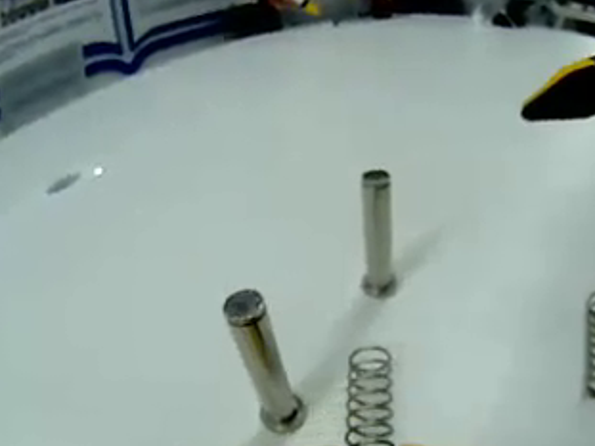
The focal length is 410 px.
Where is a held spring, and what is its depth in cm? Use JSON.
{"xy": [366, 412], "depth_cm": 14.1}
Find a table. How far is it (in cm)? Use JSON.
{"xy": [291, 106], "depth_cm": 43.2}
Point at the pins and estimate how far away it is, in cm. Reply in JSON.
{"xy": [257, 358], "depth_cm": 11.2}
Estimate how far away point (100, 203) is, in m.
0.286
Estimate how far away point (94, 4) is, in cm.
143.3
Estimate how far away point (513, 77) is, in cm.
52.9
